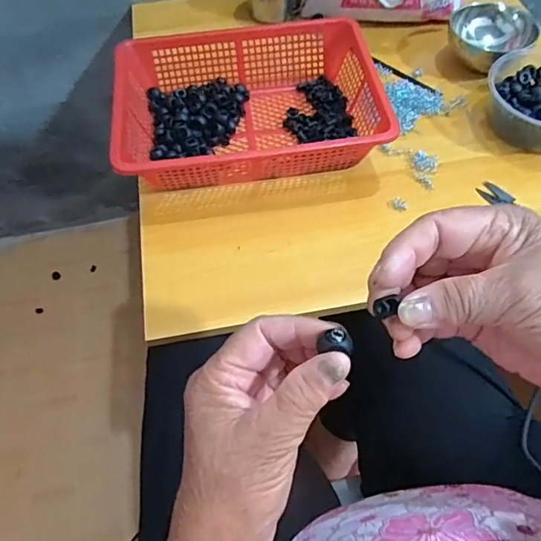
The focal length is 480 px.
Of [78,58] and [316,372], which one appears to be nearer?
[316,372]

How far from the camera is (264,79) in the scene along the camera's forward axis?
65.0 cm

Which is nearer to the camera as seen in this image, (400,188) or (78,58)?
(400,188)

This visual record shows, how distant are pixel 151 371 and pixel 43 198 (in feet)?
2.440

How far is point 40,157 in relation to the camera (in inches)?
38.23

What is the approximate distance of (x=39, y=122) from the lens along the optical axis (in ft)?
2.979

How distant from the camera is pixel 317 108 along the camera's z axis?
60.9 centimetres

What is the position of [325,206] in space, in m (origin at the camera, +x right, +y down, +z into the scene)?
(0.063, -0.073, 0.540)

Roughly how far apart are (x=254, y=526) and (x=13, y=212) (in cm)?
107.0

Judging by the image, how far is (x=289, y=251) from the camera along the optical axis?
0.528m

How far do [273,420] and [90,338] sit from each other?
885 millimetres

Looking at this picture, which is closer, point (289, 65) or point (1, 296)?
point (289, 65)

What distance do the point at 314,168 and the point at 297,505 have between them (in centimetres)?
34.4

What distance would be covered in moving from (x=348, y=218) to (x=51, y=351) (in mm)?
761

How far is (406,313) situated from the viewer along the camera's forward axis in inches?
8.70

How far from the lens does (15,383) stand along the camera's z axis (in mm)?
977

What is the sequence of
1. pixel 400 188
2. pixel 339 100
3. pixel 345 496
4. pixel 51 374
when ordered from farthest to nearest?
pixel 51 374 > pixel 339 100 > pixel 400 188 > pixel 345 496

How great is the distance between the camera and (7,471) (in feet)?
2.804

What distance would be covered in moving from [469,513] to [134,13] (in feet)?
2.576

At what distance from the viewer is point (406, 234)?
232mm

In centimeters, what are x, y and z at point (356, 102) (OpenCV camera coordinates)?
(10.3, -20.2, 57.4)

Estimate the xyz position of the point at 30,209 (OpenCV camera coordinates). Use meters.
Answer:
(-0.546, -0.139, 1.084)

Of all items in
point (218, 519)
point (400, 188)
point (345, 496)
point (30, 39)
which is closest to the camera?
point (218, 519)
